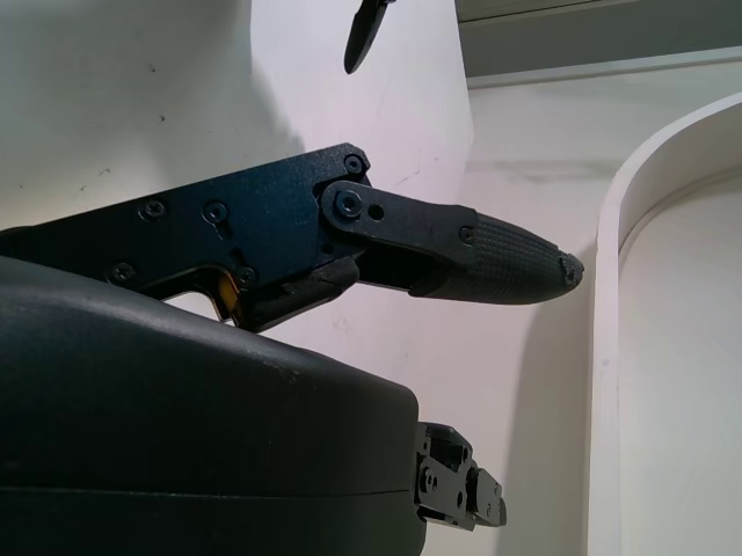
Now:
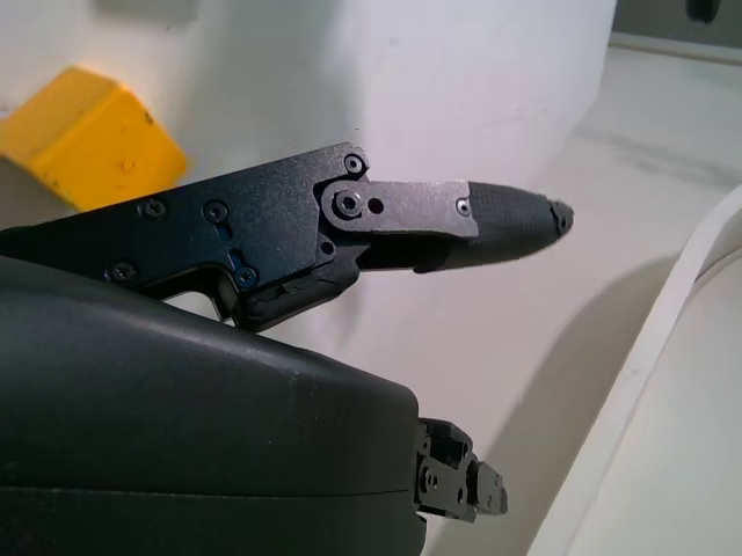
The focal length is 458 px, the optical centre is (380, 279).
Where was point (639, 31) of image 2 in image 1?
[483, 71]
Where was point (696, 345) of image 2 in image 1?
[641, 319]
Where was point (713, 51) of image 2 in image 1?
[548, 72]
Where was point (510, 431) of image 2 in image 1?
[515, 462]
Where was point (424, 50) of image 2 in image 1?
[324, 136]
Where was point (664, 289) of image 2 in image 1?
[598, 279]
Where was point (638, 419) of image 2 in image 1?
[623, 406]
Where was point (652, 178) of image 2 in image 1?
[544, 187]
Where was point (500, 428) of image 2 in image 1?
[504, 463]
